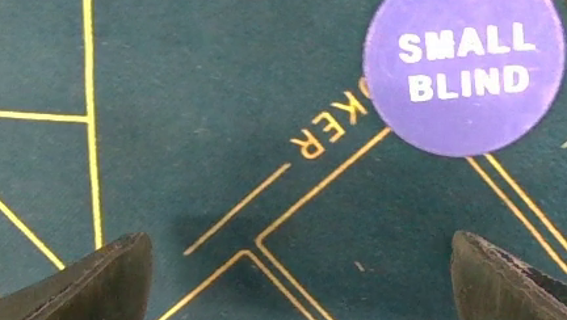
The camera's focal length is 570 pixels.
Question: I need the actual distance from the spot at pixel (385, 130) to the spot at pixel (284, 175), not the on-screen one. Report lengths in m. Return JSON.
Answer: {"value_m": 0.030}

Question: Estimate the distance from the camera to the spot at pixel (385, 130). Report lengths in m. Return JSON.
Answer: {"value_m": 0.147}

Question: Need depth of the spot at pixel (551, 264) from the camera. Report lengths in m. Return JSON.
Answer: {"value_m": 0.148}

